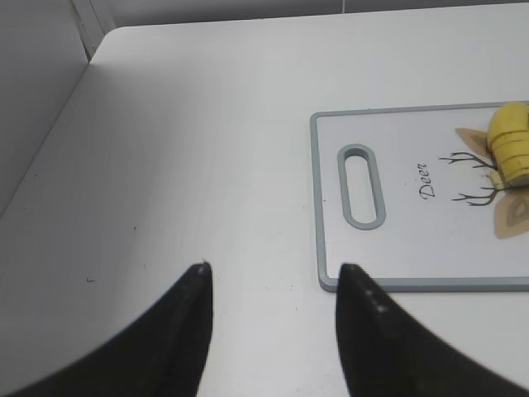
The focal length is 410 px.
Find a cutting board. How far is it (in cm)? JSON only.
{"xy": [417, 229], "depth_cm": 37.4}
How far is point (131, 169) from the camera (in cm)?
46.2
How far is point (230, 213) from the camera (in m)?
0.41
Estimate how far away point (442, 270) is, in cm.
34.8
